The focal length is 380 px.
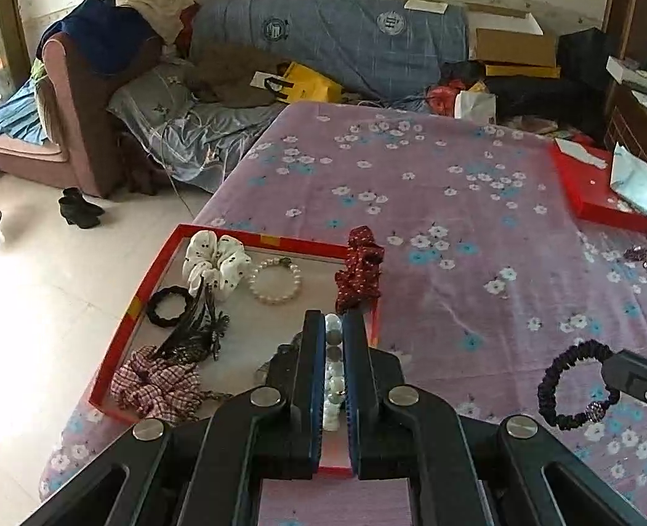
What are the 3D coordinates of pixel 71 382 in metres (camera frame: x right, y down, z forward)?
(-0.917, 0.462, 1.116)

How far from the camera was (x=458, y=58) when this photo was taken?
1425 millimetres

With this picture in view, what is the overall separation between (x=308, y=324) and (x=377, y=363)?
0.083ft

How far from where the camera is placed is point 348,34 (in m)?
1.52

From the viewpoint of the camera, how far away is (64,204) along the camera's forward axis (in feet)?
5.17

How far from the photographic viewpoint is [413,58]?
58.50 inches

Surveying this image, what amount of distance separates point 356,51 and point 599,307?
1543mm

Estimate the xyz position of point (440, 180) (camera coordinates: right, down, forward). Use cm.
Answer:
(19.9, -13.9, 61.3)

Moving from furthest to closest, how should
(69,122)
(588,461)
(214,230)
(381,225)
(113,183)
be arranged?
(113,183)
(69,122)
(381,225)
(214,230)
(588,461)

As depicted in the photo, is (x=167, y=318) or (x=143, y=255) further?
(x=143, y=255)

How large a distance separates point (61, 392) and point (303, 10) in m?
1.96

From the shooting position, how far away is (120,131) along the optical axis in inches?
63.49

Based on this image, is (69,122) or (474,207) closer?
(474,207)

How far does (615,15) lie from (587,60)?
0.28 meters

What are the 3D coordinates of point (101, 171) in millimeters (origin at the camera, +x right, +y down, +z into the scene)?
(-1165, -446, 1690)

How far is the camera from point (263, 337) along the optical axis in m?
0.40

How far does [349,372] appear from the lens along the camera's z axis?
9.2cm

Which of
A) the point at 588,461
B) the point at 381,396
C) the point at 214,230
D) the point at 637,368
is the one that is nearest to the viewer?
the point at 381,396

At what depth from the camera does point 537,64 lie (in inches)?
44.35

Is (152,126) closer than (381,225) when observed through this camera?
No

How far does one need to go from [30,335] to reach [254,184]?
1.37m

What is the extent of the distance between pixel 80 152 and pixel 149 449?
1.99 metres

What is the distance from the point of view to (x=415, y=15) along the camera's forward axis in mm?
1413
